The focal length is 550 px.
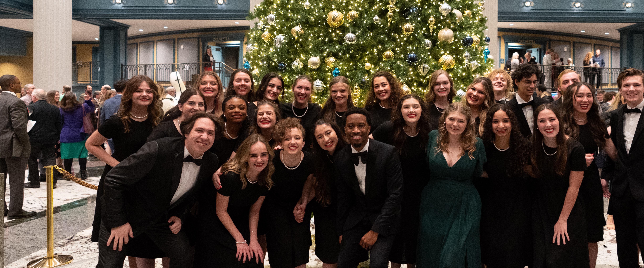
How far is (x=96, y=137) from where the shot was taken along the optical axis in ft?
12.8

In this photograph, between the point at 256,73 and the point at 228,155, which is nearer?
the point at 228,155

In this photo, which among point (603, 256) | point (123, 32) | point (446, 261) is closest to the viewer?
point (446, 261)

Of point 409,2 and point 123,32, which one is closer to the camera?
point 409,2

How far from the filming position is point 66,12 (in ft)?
54.3

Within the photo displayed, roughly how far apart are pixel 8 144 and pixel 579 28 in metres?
21.9

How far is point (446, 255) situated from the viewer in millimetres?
3385

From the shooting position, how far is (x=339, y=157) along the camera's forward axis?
3.52 m

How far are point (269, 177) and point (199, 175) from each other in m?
0.41

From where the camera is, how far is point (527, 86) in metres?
3.90

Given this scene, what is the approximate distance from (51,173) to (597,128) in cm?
462

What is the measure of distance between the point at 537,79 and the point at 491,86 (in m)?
0.38

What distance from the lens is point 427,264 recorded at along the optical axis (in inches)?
137

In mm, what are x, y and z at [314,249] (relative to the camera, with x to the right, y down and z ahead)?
(-71, 1195, 5729)

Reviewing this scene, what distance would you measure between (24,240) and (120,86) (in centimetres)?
396

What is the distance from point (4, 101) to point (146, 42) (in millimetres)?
20571

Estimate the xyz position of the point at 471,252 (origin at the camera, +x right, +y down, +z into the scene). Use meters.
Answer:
(0.95, 0.75, 3.42)

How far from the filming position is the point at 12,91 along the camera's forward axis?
7285 millimetres

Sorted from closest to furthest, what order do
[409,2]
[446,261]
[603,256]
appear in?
[446,261]
[603,256]
[409,2]

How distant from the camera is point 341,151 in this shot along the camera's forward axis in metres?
3.53

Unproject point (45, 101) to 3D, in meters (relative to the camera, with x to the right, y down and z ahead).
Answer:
(-4.17, -0.49, 8.94)

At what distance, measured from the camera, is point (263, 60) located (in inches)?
255

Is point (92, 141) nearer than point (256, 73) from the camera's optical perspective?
Yes
